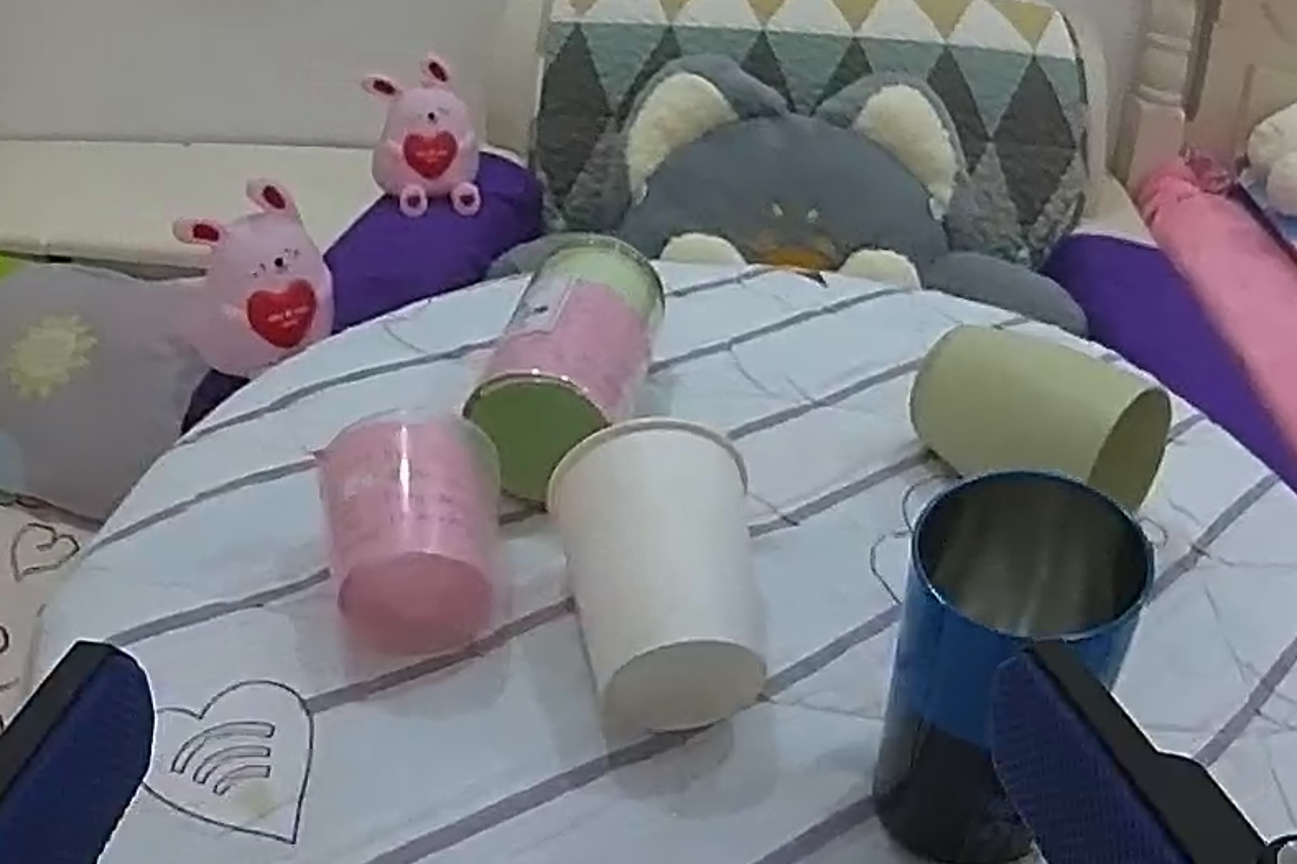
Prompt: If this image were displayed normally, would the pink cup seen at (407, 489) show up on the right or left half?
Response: Left.

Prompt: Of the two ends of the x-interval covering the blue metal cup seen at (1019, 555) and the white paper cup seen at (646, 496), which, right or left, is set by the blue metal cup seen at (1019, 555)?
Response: Right.

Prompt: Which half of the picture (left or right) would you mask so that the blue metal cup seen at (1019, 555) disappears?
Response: Right.

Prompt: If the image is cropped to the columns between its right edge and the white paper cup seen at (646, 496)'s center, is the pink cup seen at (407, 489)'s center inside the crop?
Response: No.

